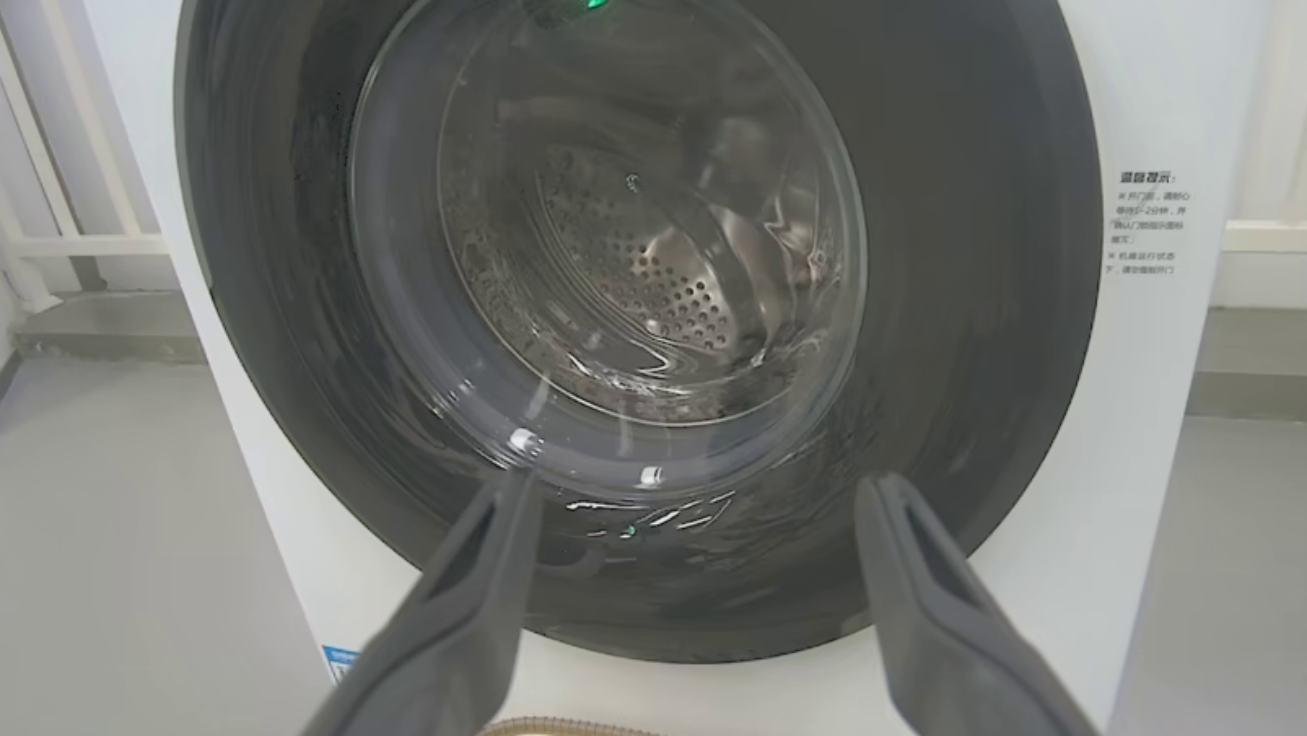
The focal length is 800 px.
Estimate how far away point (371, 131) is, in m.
0.432
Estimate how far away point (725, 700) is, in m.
0.533
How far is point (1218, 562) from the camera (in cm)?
81.0
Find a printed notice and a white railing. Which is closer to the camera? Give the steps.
Printed notice: at (1149, 207), depth ≈ 33.5 cm
White railing: at (100, 245), depth ≈ 153.4 cm
Depths: 33.5 < 153.4
Closer: printed notice
